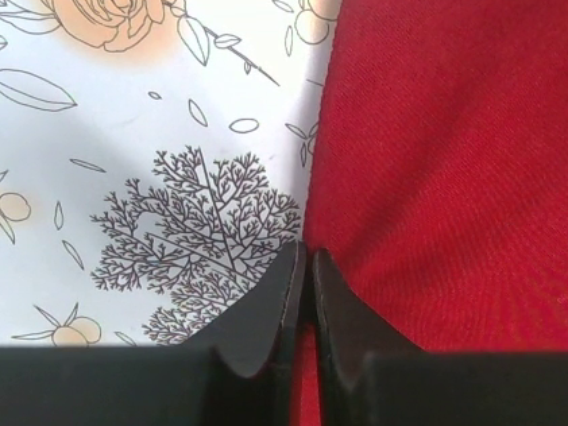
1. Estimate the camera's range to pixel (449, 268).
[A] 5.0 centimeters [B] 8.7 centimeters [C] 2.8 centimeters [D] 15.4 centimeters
D
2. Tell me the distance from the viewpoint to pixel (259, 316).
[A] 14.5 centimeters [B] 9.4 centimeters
B
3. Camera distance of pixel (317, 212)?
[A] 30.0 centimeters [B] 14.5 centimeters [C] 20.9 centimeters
B
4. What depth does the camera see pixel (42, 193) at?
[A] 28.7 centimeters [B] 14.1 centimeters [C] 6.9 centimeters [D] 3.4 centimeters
B
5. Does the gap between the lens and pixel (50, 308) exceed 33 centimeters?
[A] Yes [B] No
B
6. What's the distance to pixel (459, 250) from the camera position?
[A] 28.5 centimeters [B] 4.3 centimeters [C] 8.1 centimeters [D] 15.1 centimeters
D
